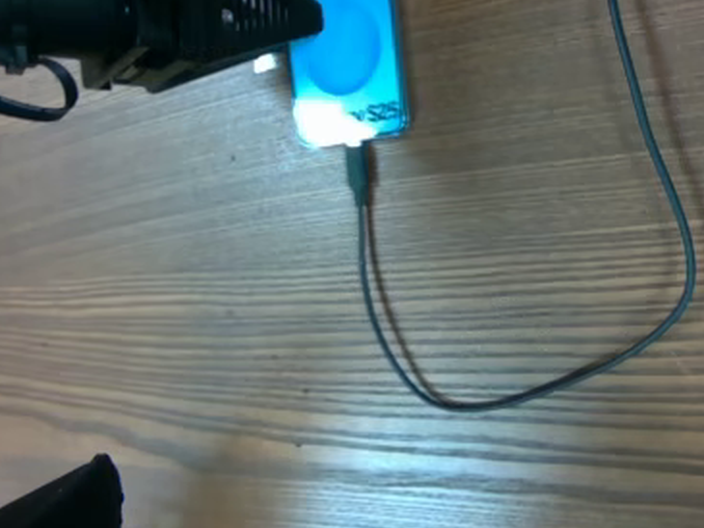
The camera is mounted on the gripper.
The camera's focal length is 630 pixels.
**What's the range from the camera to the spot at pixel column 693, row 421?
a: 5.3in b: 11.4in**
b: 11.4in

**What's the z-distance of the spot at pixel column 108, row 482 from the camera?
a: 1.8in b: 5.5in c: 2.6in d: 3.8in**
d: 3.8in

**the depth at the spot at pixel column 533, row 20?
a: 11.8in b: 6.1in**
a: 11.8in

